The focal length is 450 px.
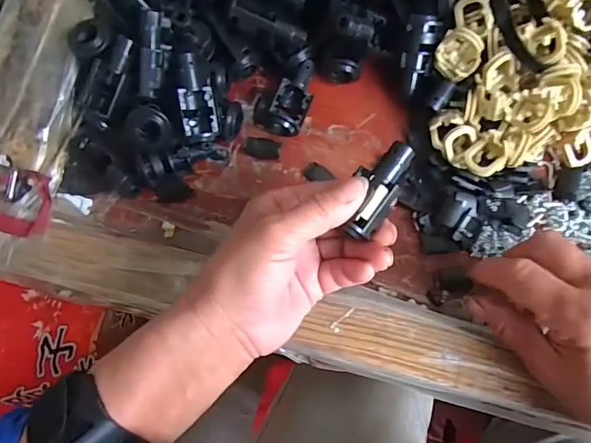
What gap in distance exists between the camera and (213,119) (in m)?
0.296

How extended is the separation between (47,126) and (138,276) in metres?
0.116

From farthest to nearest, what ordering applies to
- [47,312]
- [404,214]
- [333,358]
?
[47,312] → [404,214] → [333,358]

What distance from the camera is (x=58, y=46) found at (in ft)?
1.005

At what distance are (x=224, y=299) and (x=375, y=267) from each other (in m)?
0.075

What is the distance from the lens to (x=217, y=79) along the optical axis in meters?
0.305

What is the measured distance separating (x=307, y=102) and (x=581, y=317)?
0.205m

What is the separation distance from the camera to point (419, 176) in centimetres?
30.7

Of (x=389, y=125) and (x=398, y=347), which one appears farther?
(x=389, y=125)

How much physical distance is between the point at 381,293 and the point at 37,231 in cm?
22.4

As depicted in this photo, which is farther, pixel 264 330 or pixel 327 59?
pixel 327 59

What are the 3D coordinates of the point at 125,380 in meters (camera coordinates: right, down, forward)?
(-0.078, 0.073, 0.205)

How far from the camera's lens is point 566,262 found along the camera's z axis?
22.2 centimetres

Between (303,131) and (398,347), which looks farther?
(303,131)

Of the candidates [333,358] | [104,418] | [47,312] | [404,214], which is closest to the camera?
[104,418]

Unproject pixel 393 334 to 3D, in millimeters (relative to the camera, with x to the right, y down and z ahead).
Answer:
(60, 69, 273)

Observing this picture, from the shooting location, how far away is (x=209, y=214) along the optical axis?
309mm

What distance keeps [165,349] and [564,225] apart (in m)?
0.257

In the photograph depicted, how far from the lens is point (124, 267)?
0.286 m

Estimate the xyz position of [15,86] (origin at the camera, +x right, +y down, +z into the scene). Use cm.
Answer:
(-18.7, -9.0, 30.5)

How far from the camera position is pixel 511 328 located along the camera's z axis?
24.1 centimetres

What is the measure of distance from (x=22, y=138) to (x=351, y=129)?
0.217m

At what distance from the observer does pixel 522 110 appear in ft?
0.959
